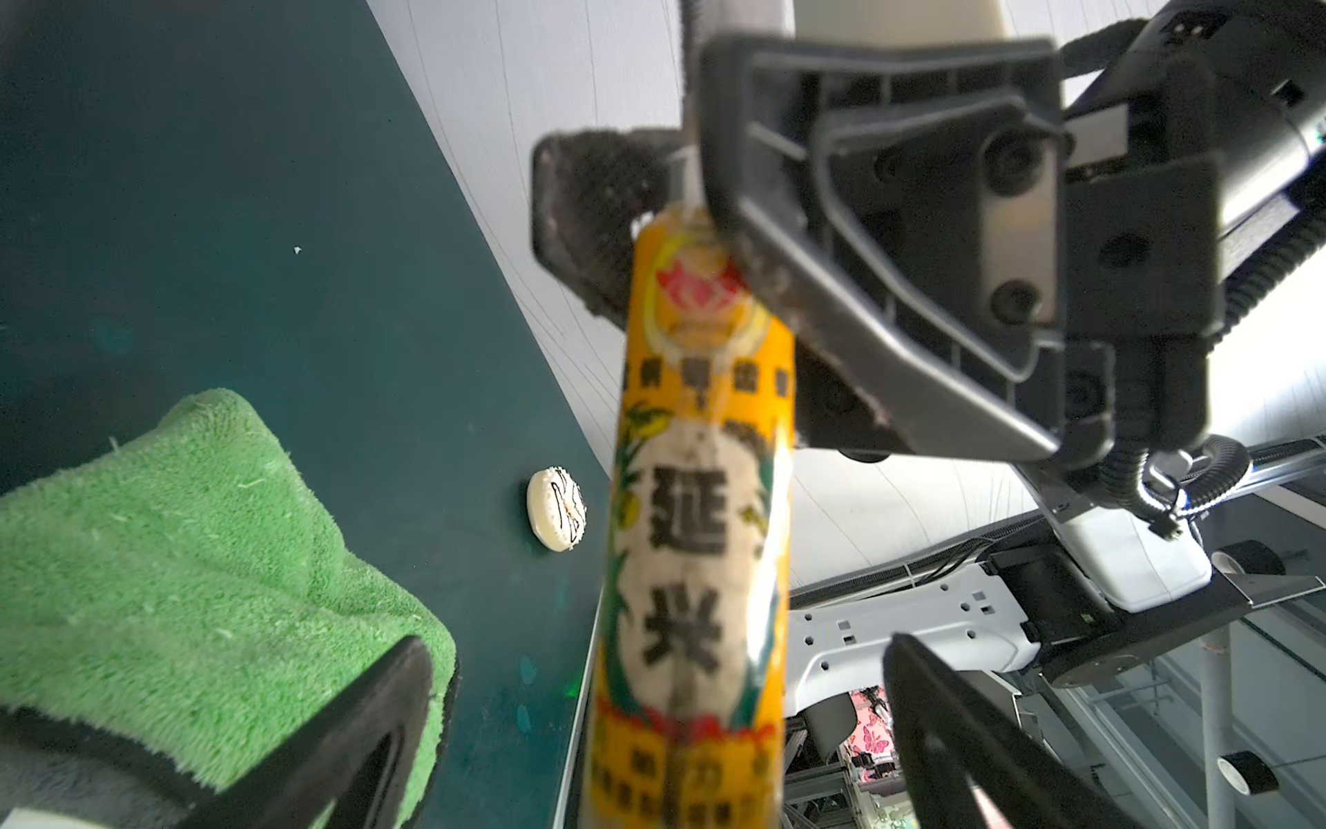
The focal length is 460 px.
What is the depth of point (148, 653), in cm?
10.8
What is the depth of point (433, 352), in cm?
35.1
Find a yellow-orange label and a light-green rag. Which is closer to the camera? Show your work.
Yellow-orange label: at (684, 758), depth ~ 5.6 cm
Light-green rag: at (195, 614), depth ~ 12.5 cm
Depths: 5.6 < 12.5
Answer: yellow-orange label
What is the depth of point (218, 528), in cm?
14.6
